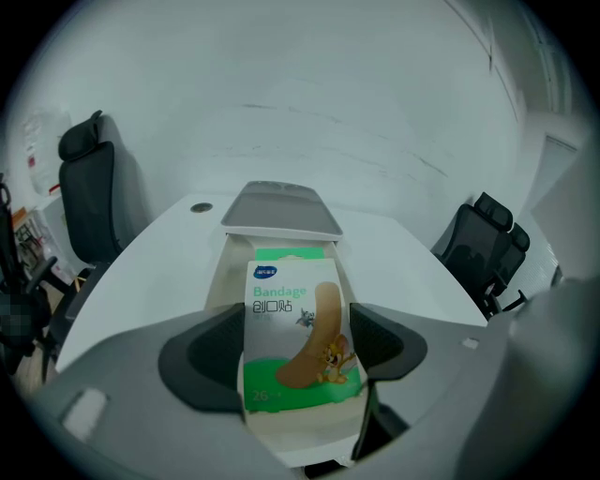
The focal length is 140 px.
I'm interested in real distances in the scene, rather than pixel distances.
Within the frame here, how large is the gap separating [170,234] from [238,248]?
21.3cm

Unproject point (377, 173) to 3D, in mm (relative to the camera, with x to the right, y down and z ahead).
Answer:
(318, -262, 508)

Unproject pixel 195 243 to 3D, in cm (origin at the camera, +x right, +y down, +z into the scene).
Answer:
(-22.7, 1.2, 26.9)

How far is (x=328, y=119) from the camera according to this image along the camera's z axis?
0.383 metres

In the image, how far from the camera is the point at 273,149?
42.5 centimetres

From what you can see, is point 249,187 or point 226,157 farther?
point 226,157

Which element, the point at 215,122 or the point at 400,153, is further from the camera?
the point at 400,153

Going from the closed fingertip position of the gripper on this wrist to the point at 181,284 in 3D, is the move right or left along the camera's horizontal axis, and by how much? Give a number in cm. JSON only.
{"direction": "left", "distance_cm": 20.5}

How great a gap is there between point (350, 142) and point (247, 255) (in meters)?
0.501

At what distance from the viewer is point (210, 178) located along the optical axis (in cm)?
44.5

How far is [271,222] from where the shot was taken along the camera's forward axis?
219mm

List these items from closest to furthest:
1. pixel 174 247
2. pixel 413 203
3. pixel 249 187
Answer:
1. pixel 174 247
2. pixel 249 187
3. pixel 413 203

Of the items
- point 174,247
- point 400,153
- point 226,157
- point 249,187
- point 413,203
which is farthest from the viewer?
point 413,203

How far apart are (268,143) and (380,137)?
412mm

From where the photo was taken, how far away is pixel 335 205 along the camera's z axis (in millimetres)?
571

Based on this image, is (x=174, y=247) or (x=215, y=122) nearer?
(x=174, y=247)

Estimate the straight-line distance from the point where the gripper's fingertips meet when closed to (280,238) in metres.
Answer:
0.131

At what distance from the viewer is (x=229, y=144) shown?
1.287 ft

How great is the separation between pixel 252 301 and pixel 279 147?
1.580 feet

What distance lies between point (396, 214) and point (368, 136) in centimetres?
40.8

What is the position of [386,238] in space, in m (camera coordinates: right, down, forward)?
(0.295, 0.003, 0.435)

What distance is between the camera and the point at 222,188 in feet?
1.555

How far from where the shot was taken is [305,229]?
0.221 m

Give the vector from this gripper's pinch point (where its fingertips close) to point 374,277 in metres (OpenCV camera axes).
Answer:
(0.156, 0.035, 0.173)

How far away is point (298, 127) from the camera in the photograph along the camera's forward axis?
392 mm

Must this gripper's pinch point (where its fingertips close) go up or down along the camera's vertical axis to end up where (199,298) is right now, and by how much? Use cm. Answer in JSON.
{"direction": "down", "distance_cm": 4.0}

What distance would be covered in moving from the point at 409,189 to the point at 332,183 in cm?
40.8
